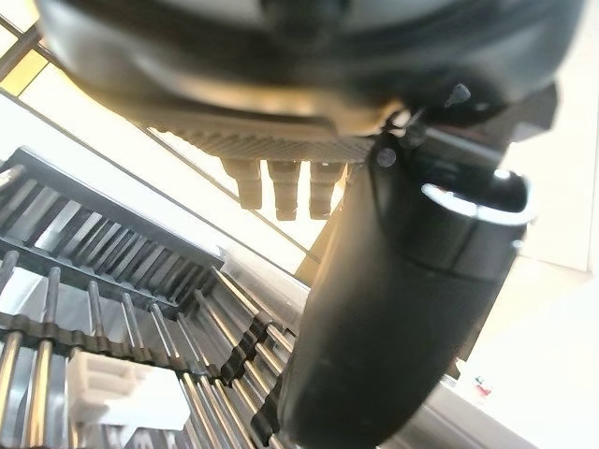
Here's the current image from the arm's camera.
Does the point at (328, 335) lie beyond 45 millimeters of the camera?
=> yes
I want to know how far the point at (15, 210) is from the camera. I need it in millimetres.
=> 225 millimeters
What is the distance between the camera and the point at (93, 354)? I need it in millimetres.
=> 175 millimeters
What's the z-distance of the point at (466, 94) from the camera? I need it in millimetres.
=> 61 millimeters
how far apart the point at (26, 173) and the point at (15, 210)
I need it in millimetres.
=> 31 millimeters
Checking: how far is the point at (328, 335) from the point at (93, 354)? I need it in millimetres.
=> 184 millimeters
